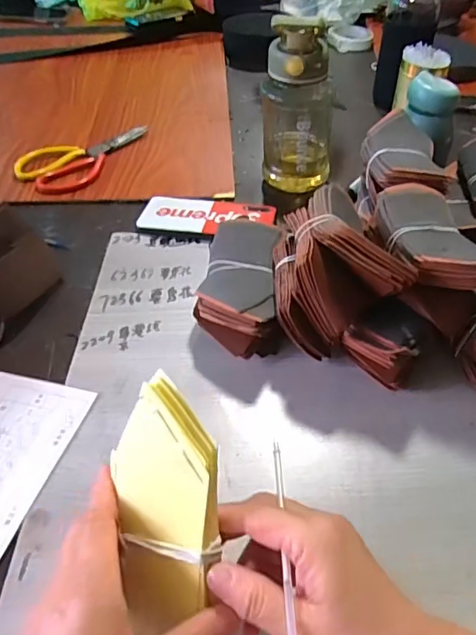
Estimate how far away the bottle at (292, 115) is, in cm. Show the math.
Opposite edges: (296, 16), (296, 194)
Actual size across the view ≈ 22.6 cm
Size in pixels = 194 - 16 = 178 px
Focal length ≈ 500 px
Depth = focal length * actual size / size in pixels = 500 * 22.6 / 178 = 63.5 cm
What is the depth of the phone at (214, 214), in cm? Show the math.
Opposite edges: (140, 213), (274, 223)
Actual size across the view ≈ 16.7 cm
Size in pixels = sqrt((274 - 140)^2 + (223 - 213)^2) = 134 px
Depth = focal length * actual size / size in pixels = 500 * 16.7 / 134 = 62.3 cm
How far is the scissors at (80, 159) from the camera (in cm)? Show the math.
Opposite edges: (14, 163), (146, 134)
Actual size across the view ≈ 19.3 cm
Size in pixels = sqrt((146 - 14)^2 + (163 - 134)^2) = 135 px
Depth = focal length * actual size / size in pixels = 500 * 19.3 / 135 = 71.5 cm
